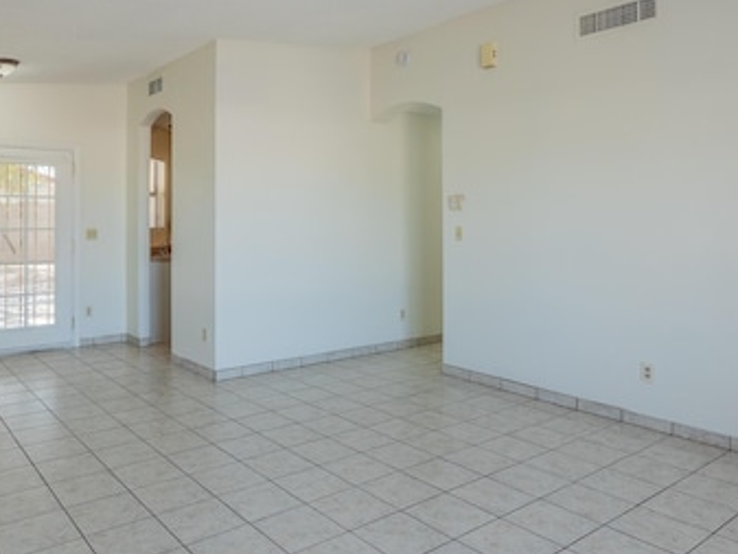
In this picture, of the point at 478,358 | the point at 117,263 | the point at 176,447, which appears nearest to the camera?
the point at 176,447

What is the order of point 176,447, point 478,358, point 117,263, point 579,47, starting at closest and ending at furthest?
point 176,447
point 579,47
point 478,358
point 117,263

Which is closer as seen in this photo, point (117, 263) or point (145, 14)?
point (145, 14)

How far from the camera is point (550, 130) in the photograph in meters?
4.79

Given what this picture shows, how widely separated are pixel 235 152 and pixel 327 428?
8.35 ft

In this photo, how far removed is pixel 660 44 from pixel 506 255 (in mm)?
1758

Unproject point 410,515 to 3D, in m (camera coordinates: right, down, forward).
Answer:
(0.18, 1.12, 2.98)

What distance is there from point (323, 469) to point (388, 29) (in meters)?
3.69

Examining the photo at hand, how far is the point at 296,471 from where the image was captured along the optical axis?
3.46m

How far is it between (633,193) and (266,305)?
10.1 feet

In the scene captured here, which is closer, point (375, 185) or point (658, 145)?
point (658, 145)

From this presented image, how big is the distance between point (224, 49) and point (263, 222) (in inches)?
58.7

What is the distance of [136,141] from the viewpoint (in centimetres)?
670

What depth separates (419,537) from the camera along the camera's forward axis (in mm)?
2767

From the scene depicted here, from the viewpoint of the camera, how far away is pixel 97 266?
22.1 ft

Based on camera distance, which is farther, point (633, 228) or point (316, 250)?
point (316, 250)

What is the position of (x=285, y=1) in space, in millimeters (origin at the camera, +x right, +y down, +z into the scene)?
(-597, -1927, 4438)

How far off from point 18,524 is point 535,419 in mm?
3273

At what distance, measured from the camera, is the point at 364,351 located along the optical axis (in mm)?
6441

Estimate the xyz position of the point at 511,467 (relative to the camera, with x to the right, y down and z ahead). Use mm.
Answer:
(777, 1066, 3618)

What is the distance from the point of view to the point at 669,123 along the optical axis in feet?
13.6

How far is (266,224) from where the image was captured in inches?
222

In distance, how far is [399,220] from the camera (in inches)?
261
